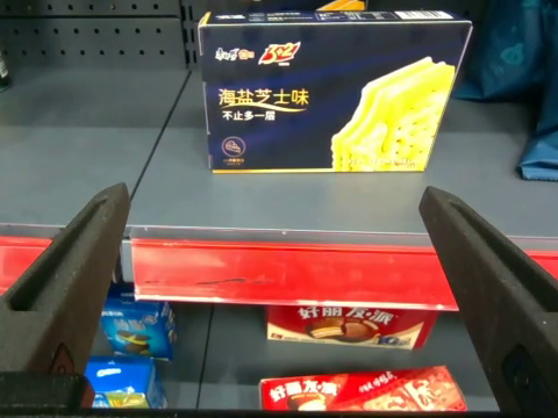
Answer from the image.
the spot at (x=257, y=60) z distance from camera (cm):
25.3
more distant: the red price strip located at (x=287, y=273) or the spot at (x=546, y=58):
spot at (x=546, y=58)
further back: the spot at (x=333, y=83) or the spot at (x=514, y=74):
spot at (x=514, y=74)
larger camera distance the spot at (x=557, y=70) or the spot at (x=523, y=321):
spot at (x=557, y=70)
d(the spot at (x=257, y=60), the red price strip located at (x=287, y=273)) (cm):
14.2
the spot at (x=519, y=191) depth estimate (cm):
28.7
